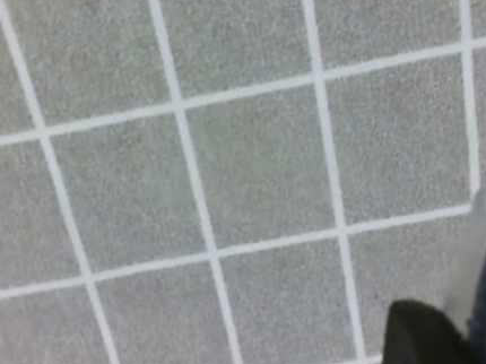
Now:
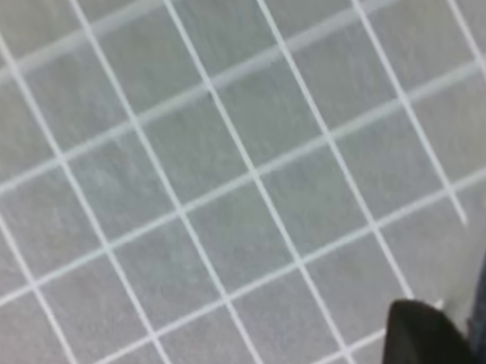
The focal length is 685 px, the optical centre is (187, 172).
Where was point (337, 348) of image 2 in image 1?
[330, 222]
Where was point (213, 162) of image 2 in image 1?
out of view
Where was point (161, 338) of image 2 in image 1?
[53, 138]
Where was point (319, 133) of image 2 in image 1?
out of view
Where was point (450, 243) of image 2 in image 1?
out of view
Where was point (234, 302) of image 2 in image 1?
[190, 112]
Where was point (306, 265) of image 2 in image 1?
[329, 82]
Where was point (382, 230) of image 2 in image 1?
[478, 56]
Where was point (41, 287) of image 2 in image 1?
out of view
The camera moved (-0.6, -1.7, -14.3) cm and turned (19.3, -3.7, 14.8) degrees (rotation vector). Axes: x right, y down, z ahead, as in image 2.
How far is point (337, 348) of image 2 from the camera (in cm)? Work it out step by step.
Match in image 1: (330, 222)
Lens distortion: small
With the camera's turn undone = (330, 222) rotated by (-19.3, 3.7, -14.8) degrees = (430, 420)
Parallax in x = 430 - 337 = 93 px
Pixels from centre = 430 - 187 = 243 px
Depth = (focal length · move right - pixels from centre · move ahead) / parallax = (685 · (-0.6) - 243 · (-14.3)) / 93 = (-411 - (-3474.9)) / 93 = 3063.9 / 93 = 32.9 cm
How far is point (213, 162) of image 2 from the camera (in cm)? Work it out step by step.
Match in image 1: out of view, so can't triangulate
Estimated depth ≈ 32.1 cm
